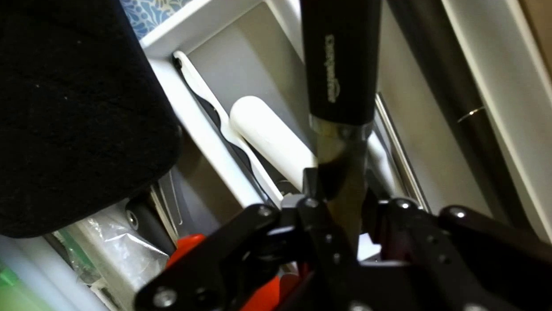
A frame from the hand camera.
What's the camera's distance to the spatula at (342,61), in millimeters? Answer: I'd estimate 127 millimeters.
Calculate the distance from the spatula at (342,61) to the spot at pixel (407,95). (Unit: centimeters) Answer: Looks like 15.2 centimeters.
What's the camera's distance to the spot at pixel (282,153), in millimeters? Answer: It's 251 millimeters away.
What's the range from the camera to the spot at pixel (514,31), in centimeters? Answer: It's about 20.7 centimeters away.
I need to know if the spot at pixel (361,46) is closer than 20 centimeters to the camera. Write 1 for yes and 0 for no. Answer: 1
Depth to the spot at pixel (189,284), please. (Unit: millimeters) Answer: Maybe 85 millimeters.
